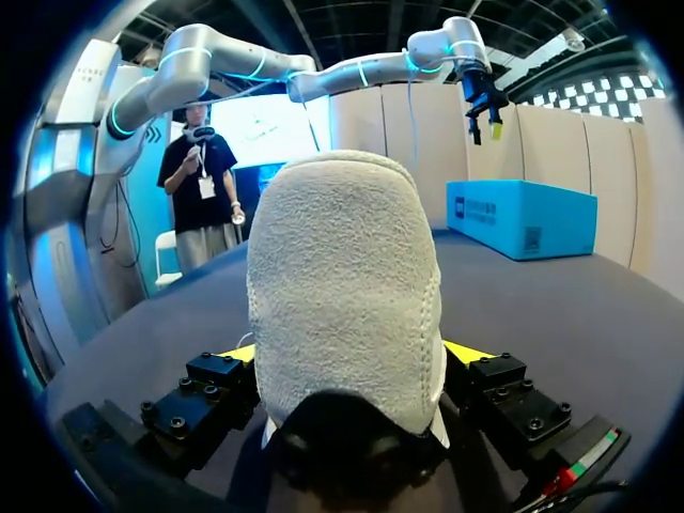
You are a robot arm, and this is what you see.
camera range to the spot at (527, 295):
8.3 inches
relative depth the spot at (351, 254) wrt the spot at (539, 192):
-8.8 inches
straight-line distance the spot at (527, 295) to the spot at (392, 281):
9.8 inches
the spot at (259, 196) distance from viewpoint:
80.0 inches
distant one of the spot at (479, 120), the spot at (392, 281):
The spot at (479, 120)
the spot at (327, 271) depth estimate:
2.4 inches
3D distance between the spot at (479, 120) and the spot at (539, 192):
67.6 inches
